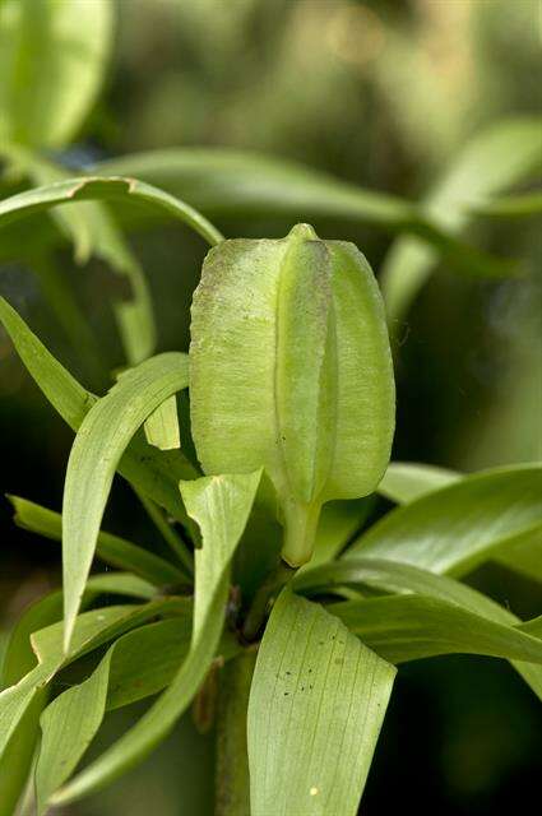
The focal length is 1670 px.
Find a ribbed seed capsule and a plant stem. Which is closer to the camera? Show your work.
Ribbed seed capsule: at (292, 372), depth ≈ 19.5 cm
Plant stem: at (265, 598), depth ≈ 21.9 cm
Comparison: 19.5 < 21.9
Closer to the camera: ribbed seed capsule
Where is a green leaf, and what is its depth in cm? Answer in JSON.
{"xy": [288, 194], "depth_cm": 30.9}
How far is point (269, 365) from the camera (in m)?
0.196
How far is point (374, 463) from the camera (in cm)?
20.0
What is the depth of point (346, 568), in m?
0.229
